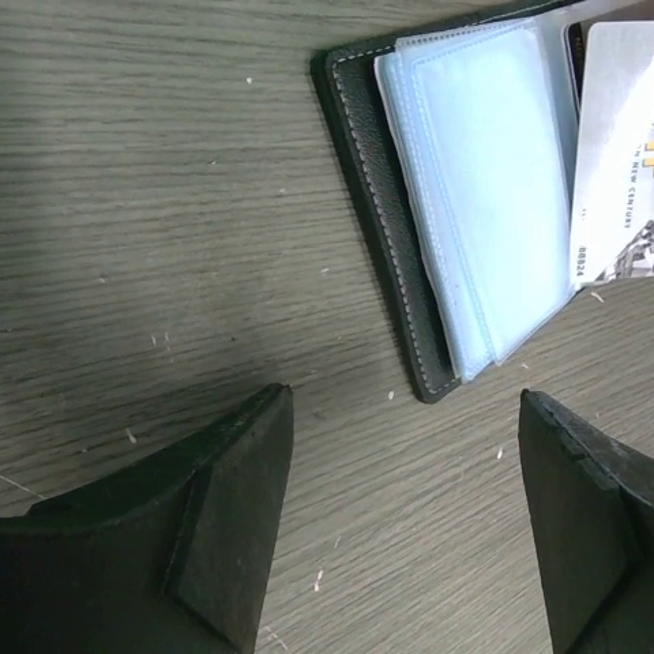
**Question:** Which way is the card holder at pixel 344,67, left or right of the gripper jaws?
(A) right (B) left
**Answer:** B

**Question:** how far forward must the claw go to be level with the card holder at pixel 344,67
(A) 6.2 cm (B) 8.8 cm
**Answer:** A

